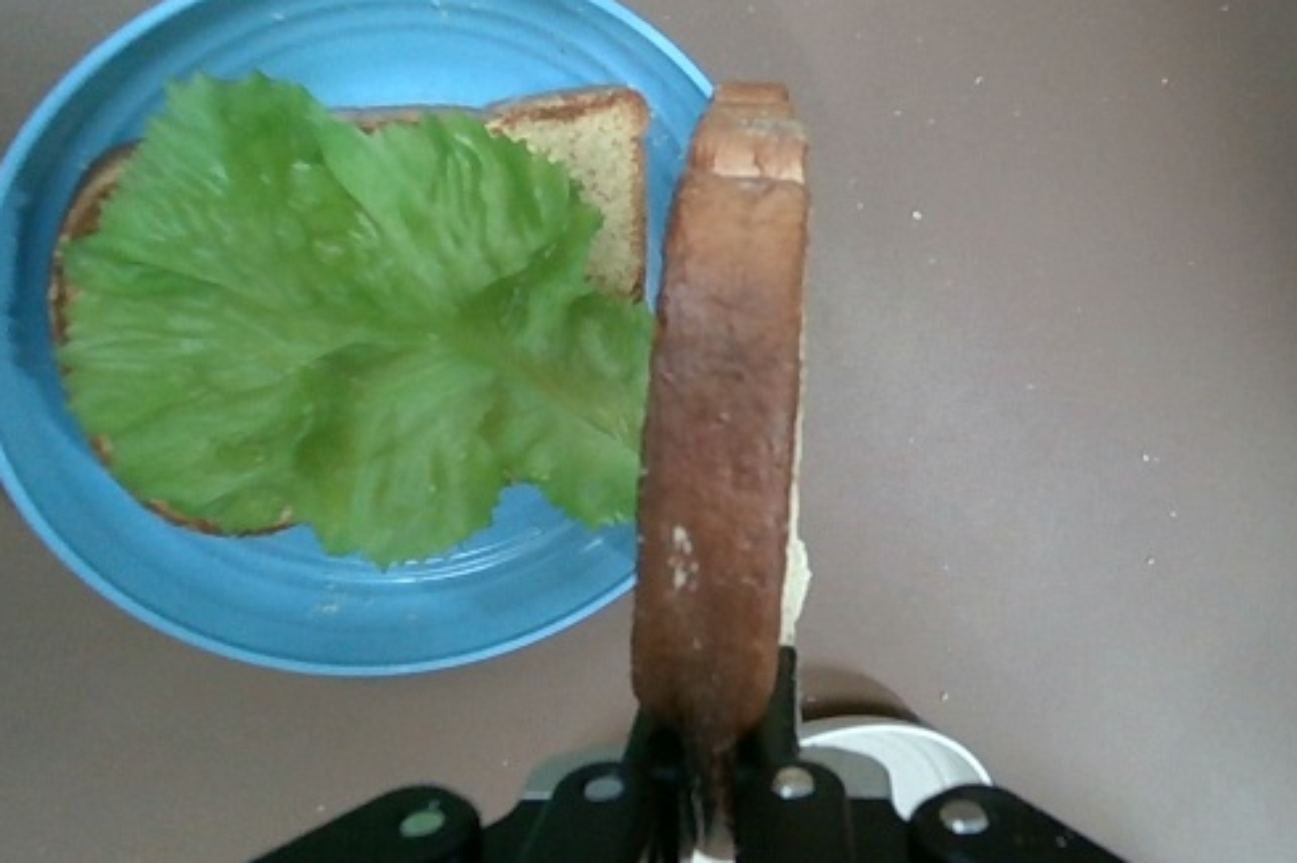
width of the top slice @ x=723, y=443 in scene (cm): 1.7
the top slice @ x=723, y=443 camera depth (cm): 11.5
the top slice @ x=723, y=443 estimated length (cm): 9.9
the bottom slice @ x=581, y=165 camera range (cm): 27.2
